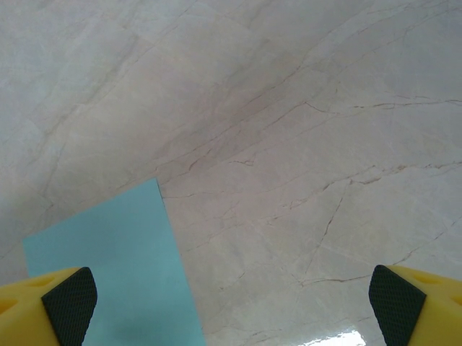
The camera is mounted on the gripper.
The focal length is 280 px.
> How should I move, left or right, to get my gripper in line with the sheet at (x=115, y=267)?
My answer: left.
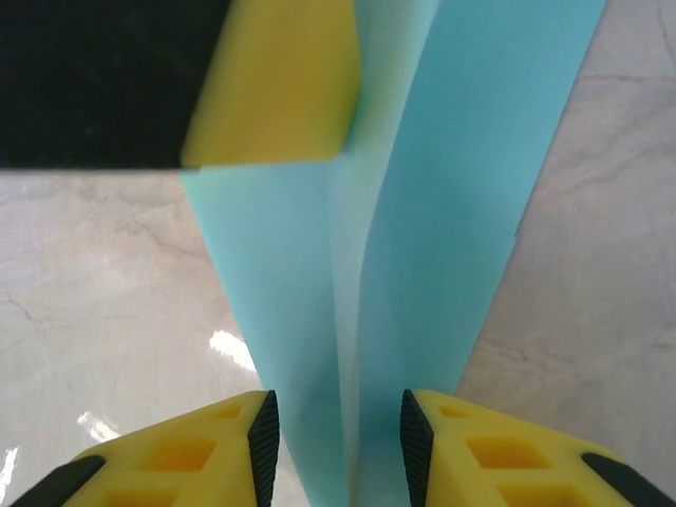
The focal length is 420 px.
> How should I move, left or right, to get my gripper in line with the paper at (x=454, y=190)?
My answer: right.
